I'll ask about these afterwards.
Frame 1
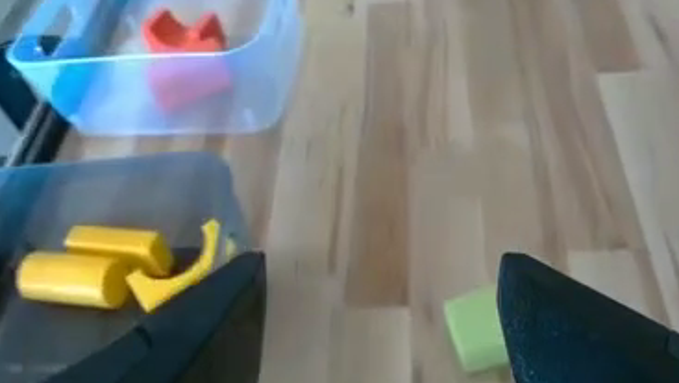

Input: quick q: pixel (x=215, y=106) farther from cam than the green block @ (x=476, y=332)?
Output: Yes
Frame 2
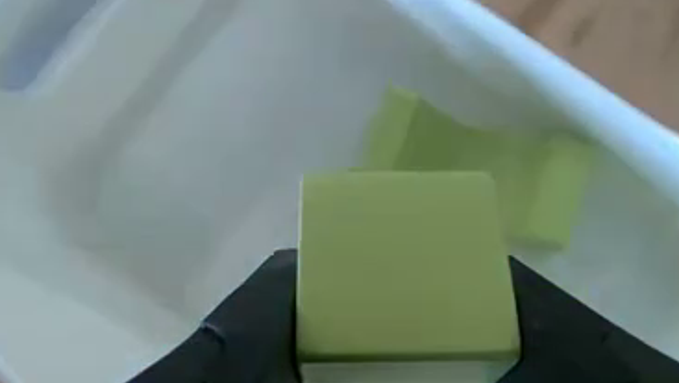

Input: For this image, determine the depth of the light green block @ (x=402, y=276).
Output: 8.6 cm
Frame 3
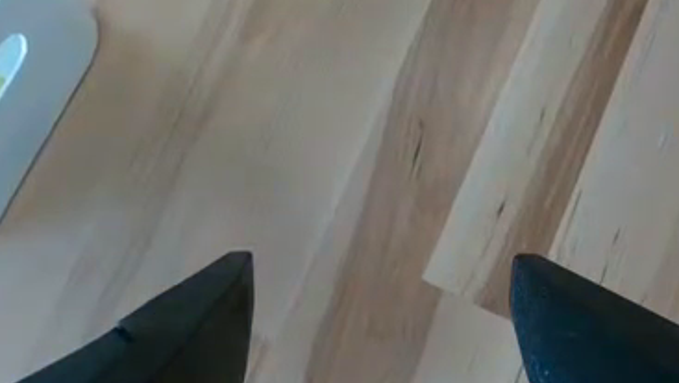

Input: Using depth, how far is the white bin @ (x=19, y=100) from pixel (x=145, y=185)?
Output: 5.8 cm
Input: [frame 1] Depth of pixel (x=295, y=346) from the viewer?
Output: 33.7 cm
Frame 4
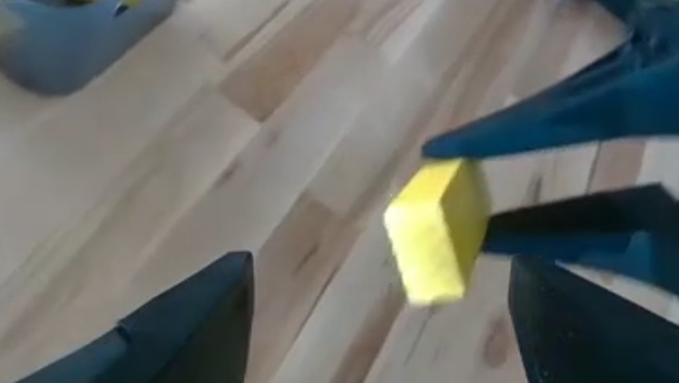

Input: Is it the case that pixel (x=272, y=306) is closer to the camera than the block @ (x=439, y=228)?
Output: No
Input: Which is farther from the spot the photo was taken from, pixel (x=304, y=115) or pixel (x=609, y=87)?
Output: Pixel (x=304, y=115)
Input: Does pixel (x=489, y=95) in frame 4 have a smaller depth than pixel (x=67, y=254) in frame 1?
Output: No
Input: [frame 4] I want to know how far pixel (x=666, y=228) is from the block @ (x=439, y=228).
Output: 7.6 cm
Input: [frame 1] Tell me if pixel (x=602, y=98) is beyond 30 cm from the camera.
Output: Yes
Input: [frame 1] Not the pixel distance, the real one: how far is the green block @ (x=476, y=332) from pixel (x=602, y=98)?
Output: 20.8 cm
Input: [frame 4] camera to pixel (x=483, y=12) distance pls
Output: 52.4 cm
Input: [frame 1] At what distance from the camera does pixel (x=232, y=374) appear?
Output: 8.2 cm
